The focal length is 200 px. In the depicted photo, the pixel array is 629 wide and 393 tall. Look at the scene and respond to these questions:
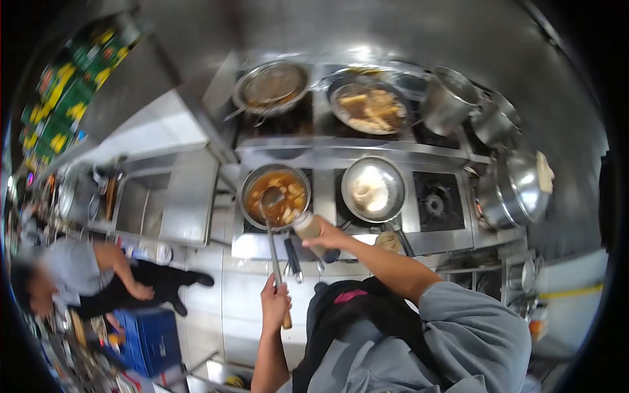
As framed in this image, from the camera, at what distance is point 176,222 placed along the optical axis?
30.43 inches

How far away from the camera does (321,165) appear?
1.00m

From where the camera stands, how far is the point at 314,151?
0.98 metres

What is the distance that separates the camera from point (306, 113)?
34.65 inches

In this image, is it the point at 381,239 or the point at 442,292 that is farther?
the point at 381,239

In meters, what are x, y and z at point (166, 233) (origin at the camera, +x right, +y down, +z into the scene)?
(-0.670, 0.150, 0.784)

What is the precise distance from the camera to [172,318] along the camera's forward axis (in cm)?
117.9

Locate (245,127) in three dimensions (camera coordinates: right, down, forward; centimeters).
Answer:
(-29.0, -34.9, 86.6)

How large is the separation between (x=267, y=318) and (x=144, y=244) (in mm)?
1737

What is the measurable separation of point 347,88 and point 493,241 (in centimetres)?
115.7

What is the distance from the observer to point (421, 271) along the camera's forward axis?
0.38 metres

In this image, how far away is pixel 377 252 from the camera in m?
0.48

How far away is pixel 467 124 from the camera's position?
83.6 centimetres

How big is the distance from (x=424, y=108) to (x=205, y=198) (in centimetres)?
109.7

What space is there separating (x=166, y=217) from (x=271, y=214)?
0.52 metres

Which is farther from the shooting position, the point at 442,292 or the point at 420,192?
the point at 420,192

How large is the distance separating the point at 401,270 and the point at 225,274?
139.5cm

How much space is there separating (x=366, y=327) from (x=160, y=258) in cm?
168.7

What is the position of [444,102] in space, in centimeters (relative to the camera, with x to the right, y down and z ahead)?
(62.1, -44.9, 67.1)

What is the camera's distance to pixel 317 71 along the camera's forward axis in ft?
2.71
